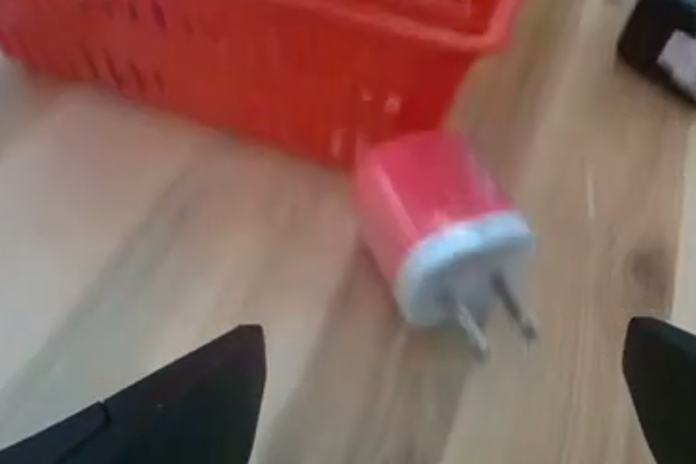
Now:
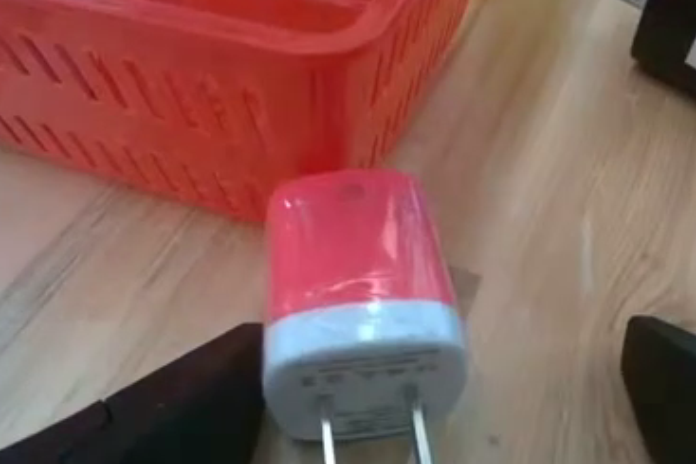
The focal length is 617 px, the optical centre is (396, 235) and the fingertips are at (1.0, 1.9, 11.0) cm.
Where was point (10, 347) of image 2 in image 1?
[156, 273]
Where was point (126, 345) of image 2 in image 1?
[254, 268]
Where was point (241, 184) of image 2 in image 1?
[353, 137]
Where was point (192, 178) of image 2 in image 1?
[307, 131]
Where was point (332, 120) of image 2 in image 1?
[447, 95]
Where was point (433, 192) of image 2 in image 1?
[477, 147]
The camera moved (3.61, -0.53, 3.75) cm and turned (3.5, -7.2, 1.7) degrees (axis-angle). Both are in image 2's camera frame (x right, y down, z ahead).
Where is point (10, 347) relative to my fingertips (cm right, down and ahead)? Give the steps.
In image 1: (156, 273)
Lens distortion: small
Without the rotation = (156, 273) rotated by (-3.5, 7.2, -1.7) degrees = (242, 315)
Disparity in x = 242 - 10 = 232 px
Pixels from centre = 242 - 396 = -154 px
Depth = (focal length · move right - pixels from centre · move ahead) / disparity = (617 · 3.61 - (-154) · 3.75) / 232 = (2227.37 - (-577.5)) / 232 = 2804.87 / 232 = 12.1 cm
Right of the camera = (x - centre x) · depth / focal length = (10 - 396) · 12.1 / 617 = -7.6 cm
Down from the camera = (y - centre y) · depth / focal length = (347 - 235) · 12.1 / 617 = 2.2 cm
Offset = (right, down, depth) - fingertips = (-7.6, 2.2, 12.1) - (1.0, 1.9, 11.0) = (-8.6, 0.3, 1.1) cm
If I closed now, would that point be between the fingertips? no
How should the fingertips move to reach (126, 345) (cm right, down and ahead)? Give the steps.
In image 1: (254, 268)
Lens distortion: small
Without the rotation = (254, 268) rotated by (-3.5, 7.2, -1.7) degrees = (335, 308)
Disparity in x = 335 - 126 = 209 px
Pixels from centre = 335 - 396 = -61 px
Depth = (focal length · move right - pixels from centre · move ahead) / disparity = (617 · 3.61 - (-61) · 3.75) / 209 = (2227.37 - (-228.75)) / 209 = 2456.12 / 209 = 11.8 cm
Right of the camera = (x - centre x) · depth / focal length = (126 - 396) · 11.8 / 617 = -5.2 cm
Down from the camera = (y - centre y) · depth / focal length = (345 - 235) · 11.8 / 617 = 2.1 cm
Offset = (right, down, depth) - fingertips = (-5.2, 2.1, 11.8) - (1.0, 1.9, 11.0) = (-6.2, 0.2, 0.8) cm
If I closed now, would that point be between the fingertips? no
